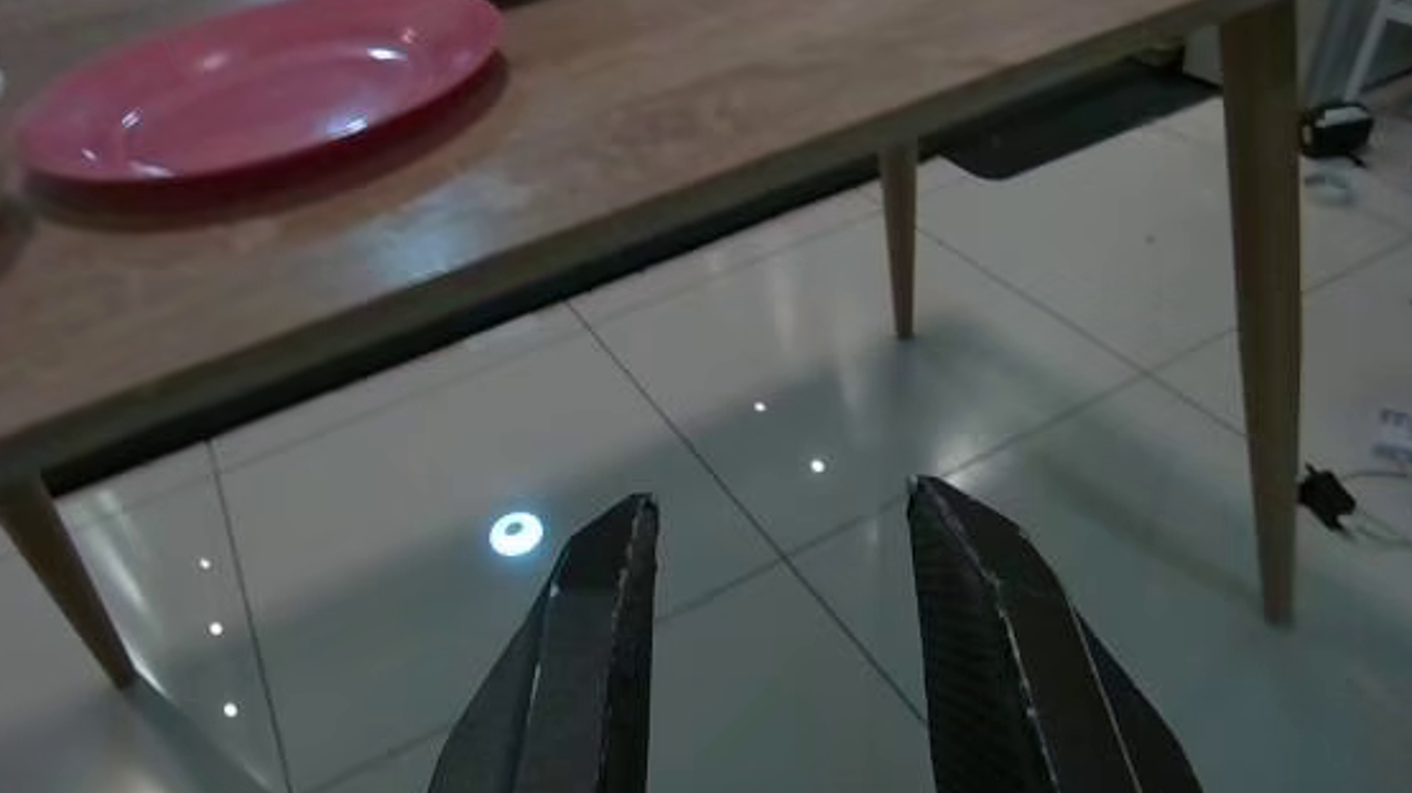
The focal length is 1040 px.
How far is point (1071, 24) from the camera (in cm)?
45.5
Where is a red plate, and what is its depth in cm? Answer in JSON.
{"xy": [253, 87], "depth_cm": 50.6}
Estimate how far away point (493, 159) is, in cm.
41.3
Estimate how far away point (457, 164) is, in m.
0.414
